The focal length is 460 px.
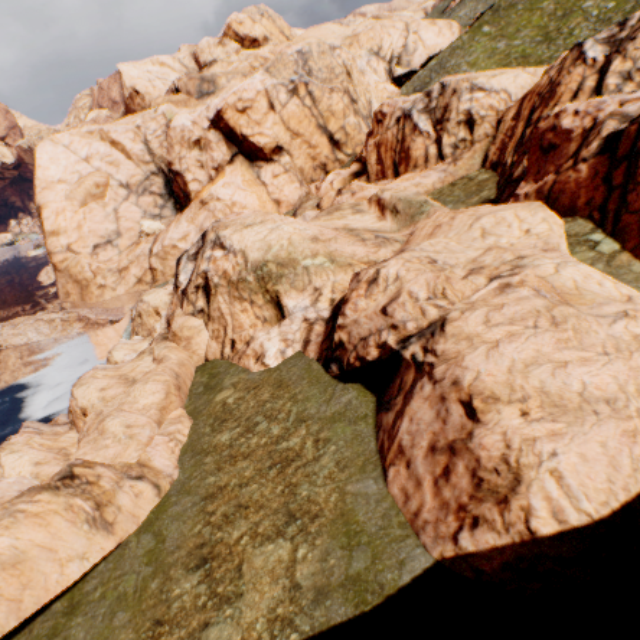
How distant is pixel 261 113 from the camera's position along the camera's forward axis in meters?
60.0

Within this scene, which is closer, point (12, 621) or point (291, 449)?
point (12, 621)

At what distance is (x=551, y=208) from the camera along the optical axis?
2347 centimetres

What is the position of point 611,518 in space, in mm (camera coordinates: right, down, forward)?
(5601, 3880, 9213)

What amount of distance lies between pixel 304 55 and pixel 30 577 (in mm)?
64716

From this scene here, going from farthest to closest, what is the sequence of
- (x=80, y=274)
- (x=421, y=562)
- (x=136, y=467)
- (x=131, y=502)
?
(x=80, y=274), (x=136, y=467), (x=131, y=502), (x=421, y=562)

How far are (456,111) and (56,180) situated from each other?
49.5m

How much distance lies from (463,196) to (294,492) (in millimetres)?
26829

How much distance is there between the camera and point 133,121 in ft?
212

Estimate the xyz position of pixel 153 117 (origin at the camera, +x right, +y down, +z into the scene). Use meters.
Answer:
(-23.13, -27.49, 64.80)

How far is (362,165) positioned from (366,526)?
46.8m

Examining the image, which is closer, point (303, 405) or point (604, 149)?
point (303, 405)

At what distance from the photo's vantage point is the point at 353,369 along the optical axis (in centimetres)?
1833

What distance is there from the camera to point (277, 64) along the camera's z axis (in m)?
61.9

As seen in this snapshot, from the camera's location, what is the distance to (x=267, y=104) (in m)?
60.0

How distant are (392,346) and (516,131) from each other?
26.4 metres

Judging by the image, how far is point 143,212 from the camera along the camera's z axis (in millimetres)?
64074

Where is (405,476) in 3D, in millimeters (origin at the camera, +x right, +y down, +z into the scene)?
(2411, 4501, 13076)

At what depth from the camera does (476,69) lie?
6471cm

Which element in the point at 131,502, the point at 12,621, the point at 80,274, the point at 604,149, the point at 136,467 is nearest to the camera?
the point at 12,621

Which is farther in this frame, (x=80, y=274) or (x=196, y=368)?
(x=80, y=274)

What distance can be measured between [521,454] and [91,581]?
13.9 m

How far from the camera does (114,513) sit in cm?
1508
